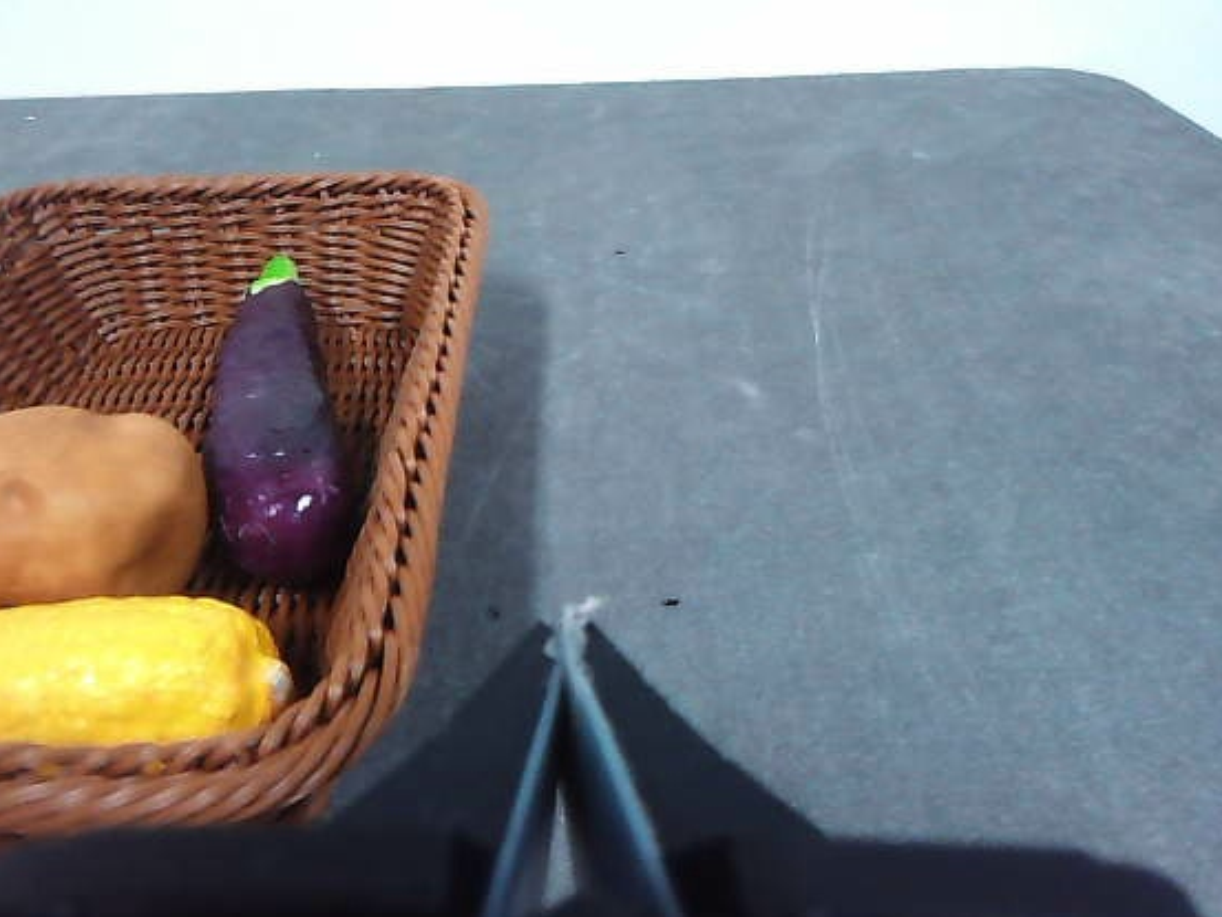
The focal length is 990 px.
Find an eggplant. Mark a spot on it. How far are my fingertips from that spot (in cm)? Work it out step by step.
Where the fingertips would meet: pixel (575, 641), depth ≈ 13.4 cm
Eggplant: pixel (277, 465), depth ≈ 26.4 cm
Forward = object depth - fingertip depth = 26.4 - 13.4 = 13.0 cm
Right of the fingertips ≈ -7.9 cm
Down from the fingertips ≈ -2.2 cm
Straight-line distance = sqrt(forward^2 + right^2 + down^2) = sqrt(13.0^2 + (-7.9)^2 + (-2.2)^2) = 15.4 cm
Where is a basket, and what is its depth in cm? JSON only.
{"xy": [80, 292], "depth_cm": 39.2}
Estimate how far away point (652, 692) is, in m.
0.105
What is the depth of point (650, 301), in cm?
44.5
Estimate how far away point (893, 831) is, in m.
0.234
